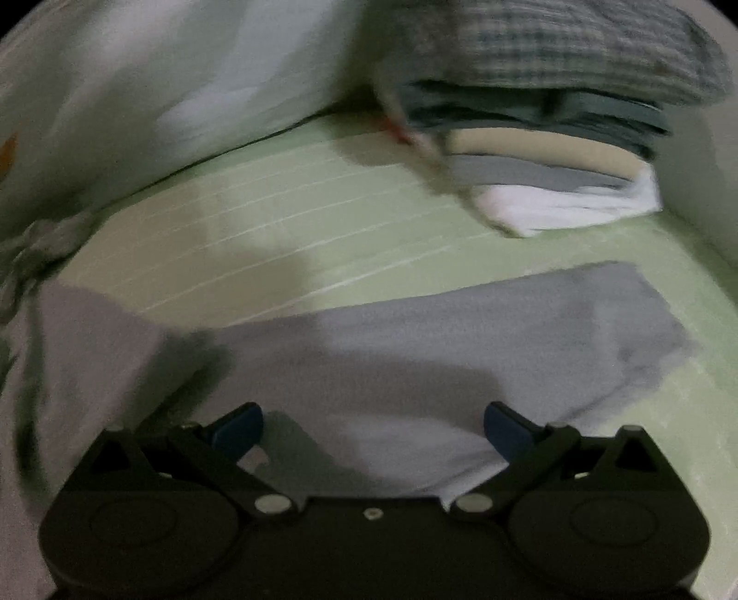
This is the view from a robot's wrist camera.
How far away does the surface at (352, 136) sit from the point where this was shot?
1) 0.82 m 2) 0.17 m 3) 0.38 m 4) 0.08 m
3) 0.38 m

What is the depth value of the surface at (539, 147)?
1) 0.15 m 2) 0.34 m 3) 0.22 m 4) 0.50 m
3) 0.22 m

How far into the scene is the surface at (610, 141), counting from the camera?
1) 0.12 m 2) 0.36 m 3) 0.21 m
3) 0.21 m

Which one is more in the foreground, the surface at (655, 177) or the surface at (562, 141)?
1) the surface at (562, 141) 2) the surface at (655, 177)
1) the surface at (562, 141)

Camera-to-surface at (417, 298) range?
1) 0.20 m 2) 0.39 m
1) 0.20 m

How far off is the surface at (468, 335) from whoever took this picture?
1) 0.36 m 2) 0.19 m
2) 0.19 m

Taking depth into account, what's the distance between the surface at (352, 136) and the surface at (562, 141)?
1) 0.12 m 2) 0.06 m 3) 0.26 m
3) 0.26 m

